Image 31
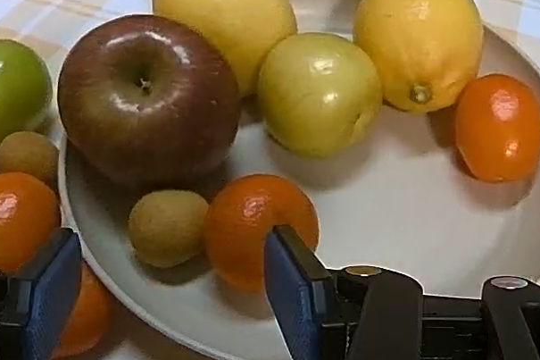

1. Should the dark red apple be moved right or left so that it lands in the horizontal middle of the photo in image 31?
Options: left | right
right
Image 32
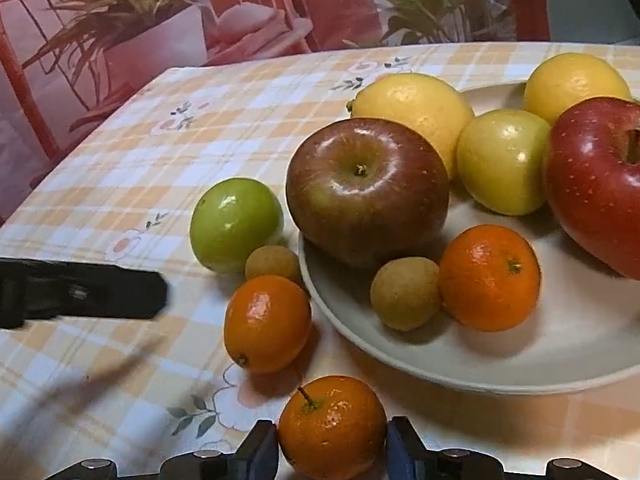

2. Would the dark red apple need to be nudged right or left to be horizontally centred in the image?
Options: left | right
left
